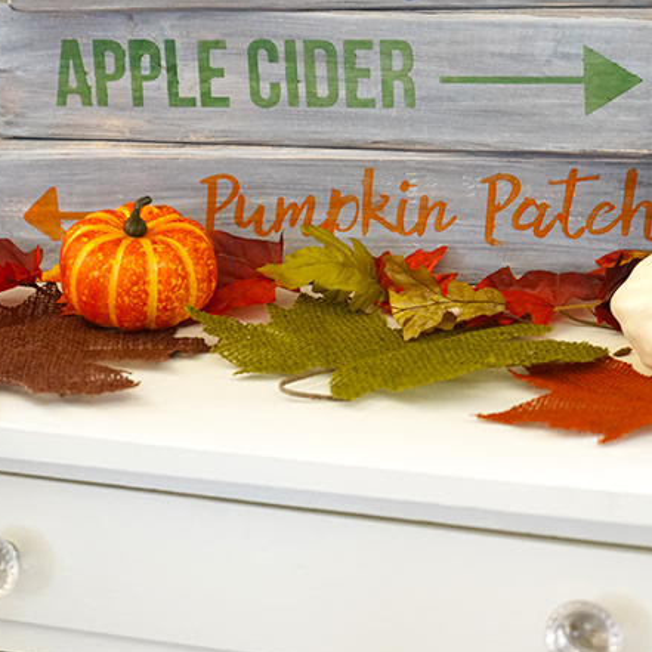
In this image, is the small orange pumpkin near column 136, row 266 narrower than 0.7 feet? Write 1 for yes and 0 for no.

1

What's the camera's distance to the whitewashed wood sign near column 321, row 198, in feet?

4.4

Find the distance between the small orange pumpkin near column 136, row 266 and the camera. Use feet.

4.1

